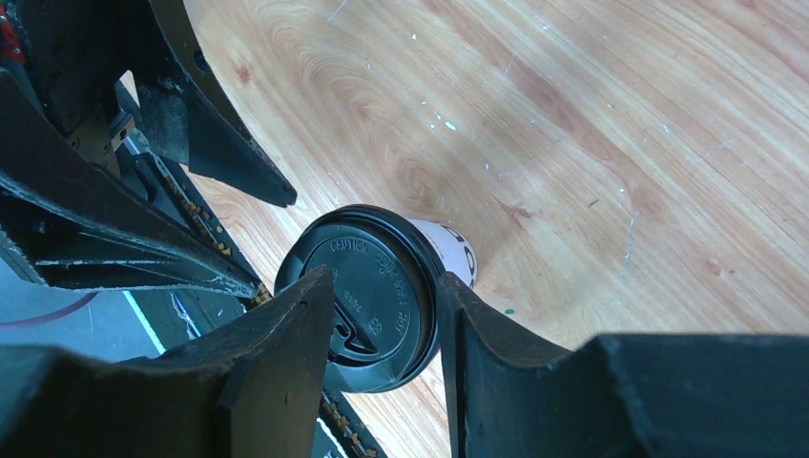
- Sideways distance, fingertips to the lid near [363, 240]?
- 0.4 inches left
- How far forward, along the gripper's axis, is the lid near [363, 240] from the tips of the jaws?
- 1.1 inches
